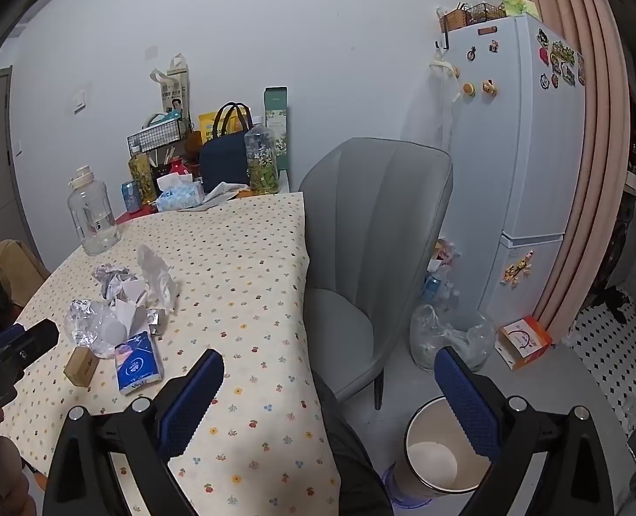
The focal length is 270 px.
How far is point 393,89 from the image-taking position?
3.188ft

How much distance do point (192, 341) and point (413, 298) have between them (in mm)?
401

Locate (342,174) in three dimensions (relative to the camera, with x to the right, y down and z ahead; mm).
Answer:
(68, -235, 720)

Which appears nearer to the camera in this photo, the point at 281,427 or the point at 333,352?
the point at 281,427

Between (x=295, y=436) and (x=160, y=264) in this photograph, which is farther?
(x=160, y=264)

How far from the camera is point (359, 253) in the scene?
0.717 m

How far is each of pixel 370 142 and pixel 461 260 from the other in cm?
72.9

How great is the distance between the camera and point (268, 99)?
90.3 cm

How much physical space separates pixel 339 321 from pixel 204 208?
0.480 meters

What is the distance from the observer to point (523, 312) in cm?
100.6

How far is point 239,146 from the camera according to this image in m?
0.735

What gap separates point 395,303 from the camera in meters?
0.523

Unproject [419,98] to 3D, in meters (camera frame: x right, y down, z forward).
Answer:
(0.446, -0.725, 0.979)

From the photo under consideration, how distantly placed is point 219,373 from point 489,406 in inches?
4.09

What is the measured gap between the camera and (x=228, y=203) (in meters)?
0.677

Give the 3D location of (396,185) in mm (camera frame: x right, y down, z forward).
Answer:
(181, -171, 585)

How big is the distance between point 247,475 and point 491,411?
7.32 inches

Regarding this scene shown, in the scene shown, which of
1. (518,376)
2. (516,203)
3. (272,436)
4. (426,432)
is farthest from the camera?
(518,376)

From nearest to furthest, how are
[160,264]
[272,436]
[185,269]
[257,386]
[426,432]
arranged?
[272,436], [257,386], [160,264], [185,269], [426,432]

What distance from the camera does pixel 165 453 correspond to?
0.170 feet

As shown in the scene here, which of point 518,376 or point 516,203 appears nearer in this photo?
point 516,203

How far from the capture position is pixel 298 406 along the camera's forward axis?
0.707 ft

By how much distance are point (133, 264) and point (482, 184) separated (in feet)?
3.729
